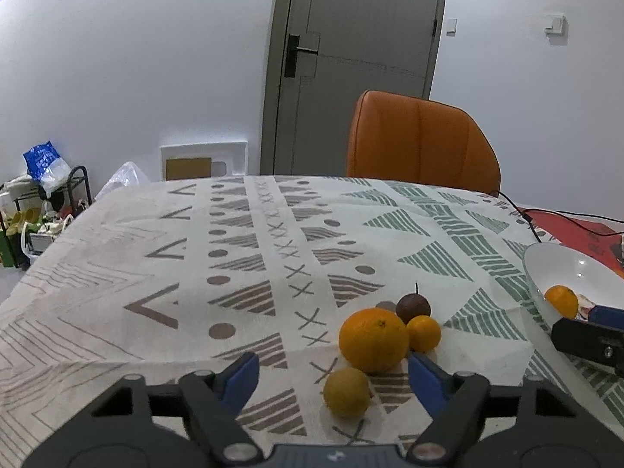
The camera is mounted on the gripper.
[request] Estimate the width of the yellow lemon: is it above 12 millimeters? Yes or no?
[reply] yes
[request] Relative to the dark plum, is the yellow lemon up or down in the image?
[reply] down
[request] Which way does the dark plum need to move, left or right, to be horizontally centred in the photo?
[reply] left
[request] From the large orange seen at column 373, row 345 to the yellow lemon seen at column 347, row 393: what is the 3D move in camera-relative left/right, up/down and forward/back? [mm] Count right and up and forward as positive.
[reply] [-15, -22, -20]
